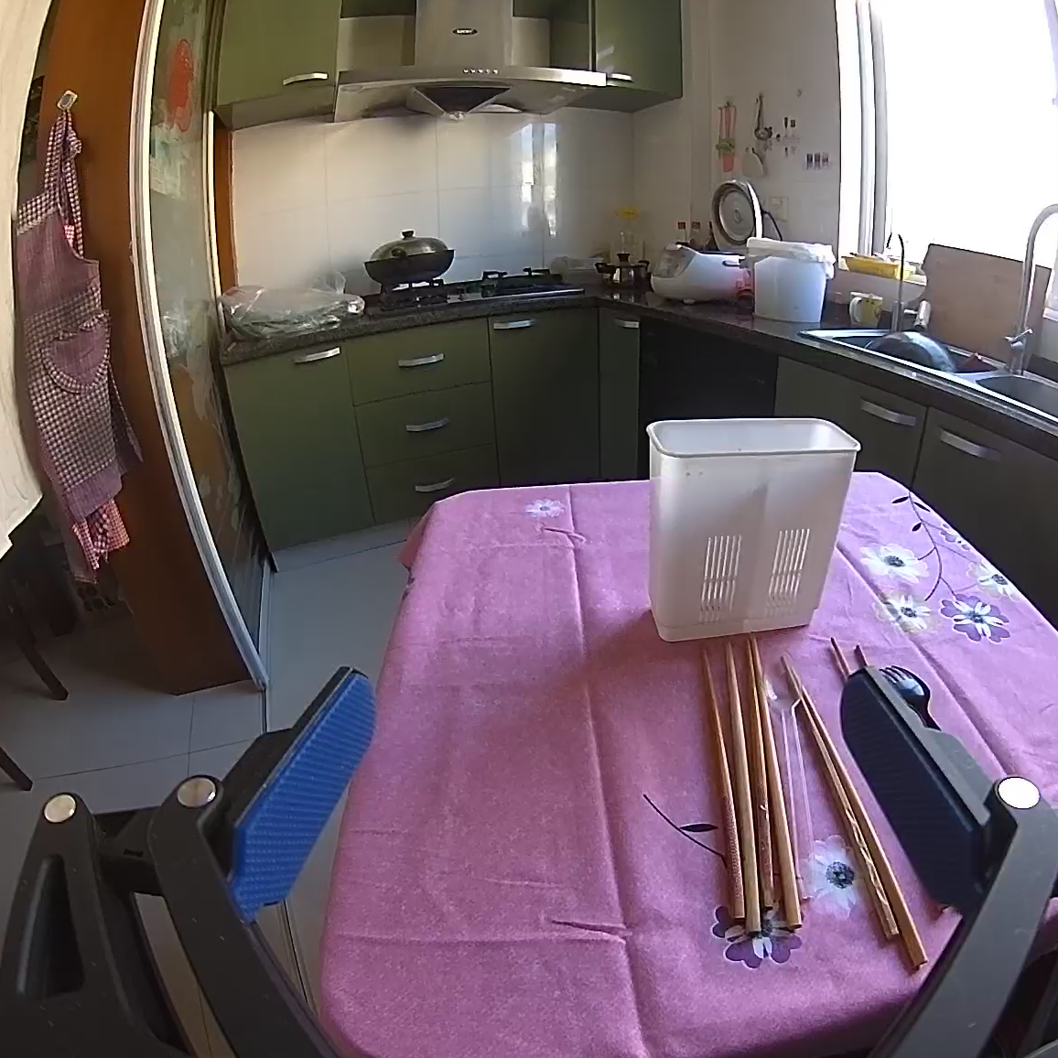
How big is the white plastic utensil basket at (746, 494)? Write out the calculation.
True size ~ 16.3 cm
Edges: (753, 418), (754, 631)
Size in pixels = sqrt((754 - 753)**2 + (631 - 418)**2) = 213 px
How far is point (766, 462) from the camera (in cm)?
35.4
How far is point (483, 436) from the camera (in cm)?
191.0
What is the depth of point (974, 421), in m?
0.79
